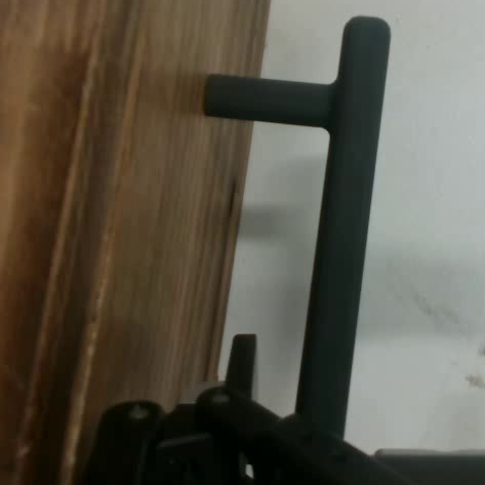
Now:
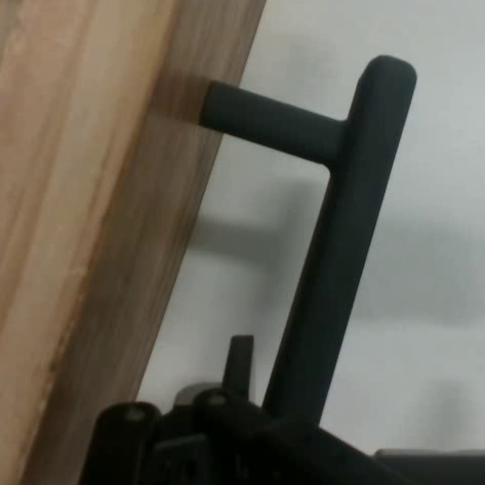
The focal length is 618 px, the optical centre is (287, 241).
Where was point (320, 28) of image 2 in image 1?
out of view
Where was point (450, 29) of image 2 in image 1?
out of view
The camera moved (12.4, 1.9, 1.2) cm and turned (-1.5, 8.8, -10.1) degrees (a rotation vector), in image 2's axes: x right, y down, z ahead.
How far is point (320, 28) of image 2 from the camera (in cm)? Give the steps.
Same point in image 1: out of view, so can't triangulate
Estimated depth ≈ 26.2 cm
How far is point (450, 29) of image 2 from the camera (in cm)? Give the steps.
Same point in image 1: out of view, so can't triangulate
Estimated depth ≈ 26.2 cm
